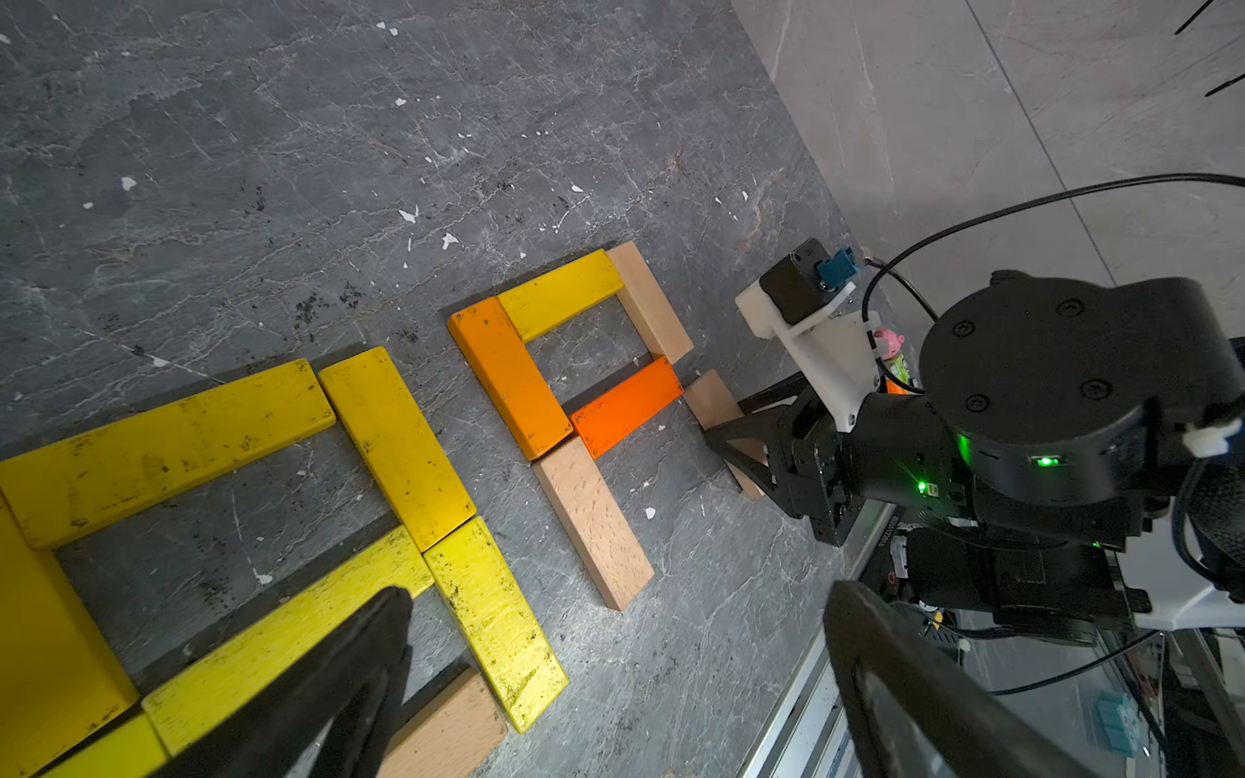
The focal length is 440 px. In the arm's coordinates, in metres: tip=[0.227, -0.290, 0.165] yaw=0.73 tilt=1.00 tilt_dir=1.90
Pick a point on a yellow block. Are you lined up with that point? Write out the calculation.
Yellow block: pixel (477, 585)
Going straight down, the gripper lands at: (468, 597)
Offset right in the image ≈ 0.003 m
Offset up in the image ≈ 0.005 m
Image right, in the arm's axes = (cos(yaw), sin(yaw)) = (cos(0.73), sin(0.73)) = (0.745, 0.667)
Image up, in the arm's axes = (-sin(yaw), cos(yaw)) = (-0.667, 0.745)
Move = offset right × image right + offset up × image up = 0.003 × (0.745, 0.667) + 0.005 × (-0.667, 0.745) = (-0.001, 0.006) m
New position = tip + move = (0.227, -0.290) + (-0.001, 0.006) = (0.226, -0.284) m
Length of the move = √((-0.001)² + 0.006²) = 0.006 m
Lined up (within 0.02 m)? 0.006 < 0.02, so yes
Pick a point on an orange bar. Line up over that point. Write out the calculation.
Orange bar: pixel (611, 417)
Going straight down, the gripper lands at: (468, 597)
Offset right in the image ≈ 0.075 m
Offset up in the image ≈ 0.094 m
Image right, in the arm's axes = (cos(yaw), sin(yaw)) = (cos(0.73), sin(0.73)) = (0.745, 0.667)
Image up, in the arm's axes = (-sin(yaw), cos(yaw)) = (-0.667, 0.745)
Move = offset right × image right + offset up × image up = 0.075 × (0.745, 0.667) + 0.094 × (-0.667, 0.745) = (-0.007, 0.120) m
New position = tip + move = (0.227, -0.290) + (-0.007, 0.120) = (0.220, -0.170) m
Length of the move = √((-0.007)² + 0.120²) = 0.120 m
Lined up to begin with (within 0.02 m)? 0.120 ≥ 0.02, so no
